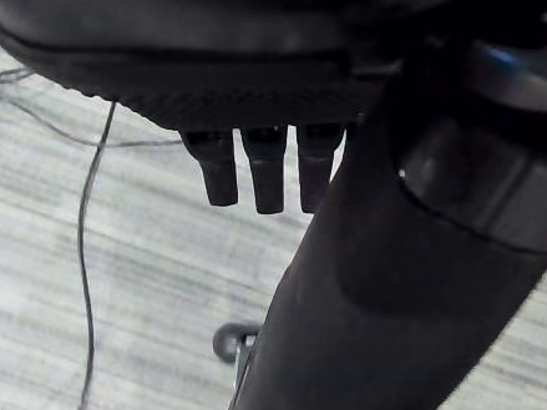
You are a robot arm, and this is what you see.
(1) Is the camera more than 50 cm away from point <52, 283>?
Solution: Yes.
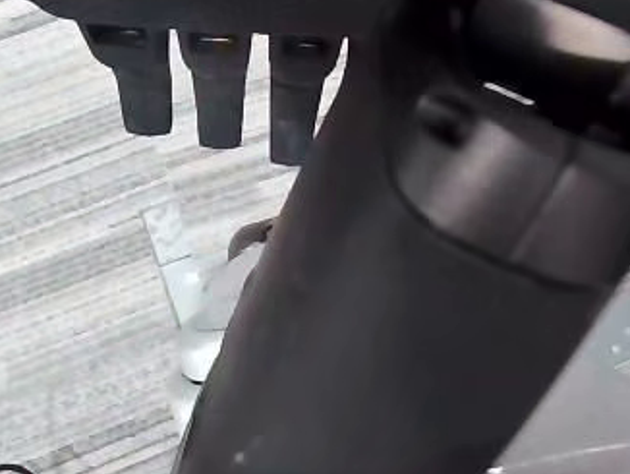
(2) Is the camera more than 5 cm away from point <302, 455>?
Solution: Yes.
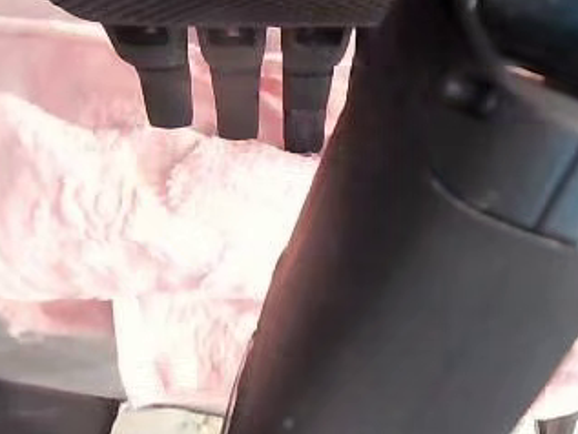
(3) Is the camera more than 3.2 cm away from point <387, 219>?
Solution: Yes.
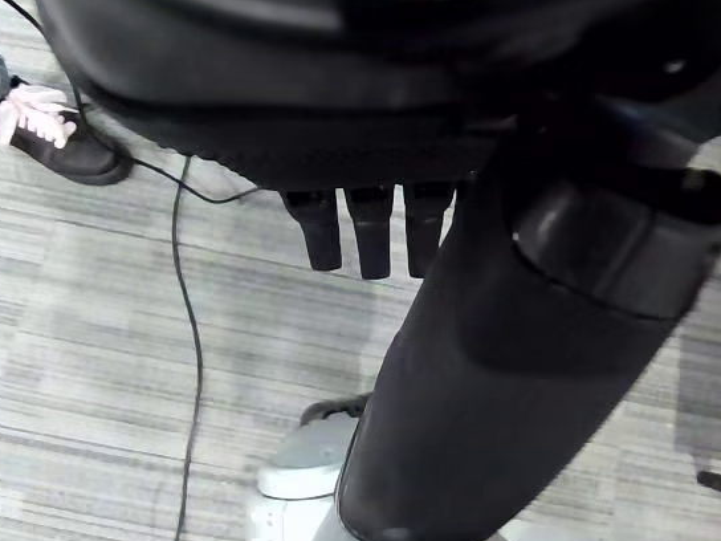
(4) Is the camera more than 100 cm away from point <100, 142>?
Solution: No.
